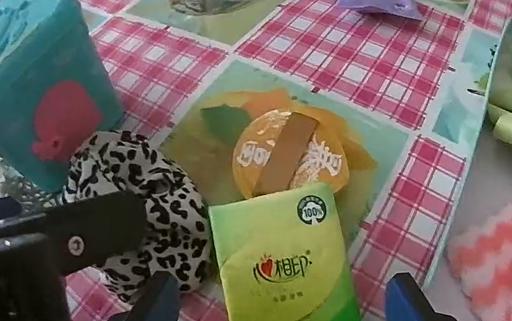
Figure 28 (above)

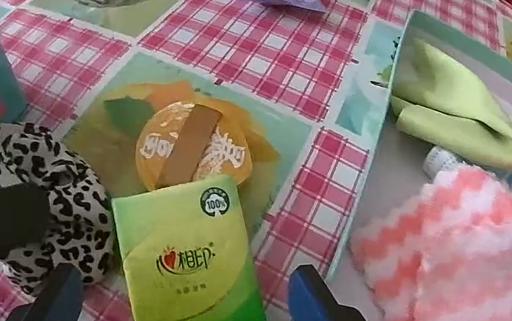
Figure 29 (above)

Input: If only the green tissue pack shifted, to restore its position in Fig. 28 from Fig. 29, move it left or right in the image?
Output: right
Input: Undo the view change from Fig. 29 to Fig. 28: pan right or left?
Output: right
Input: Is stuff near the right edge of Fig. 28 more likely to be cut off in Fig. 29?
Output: no
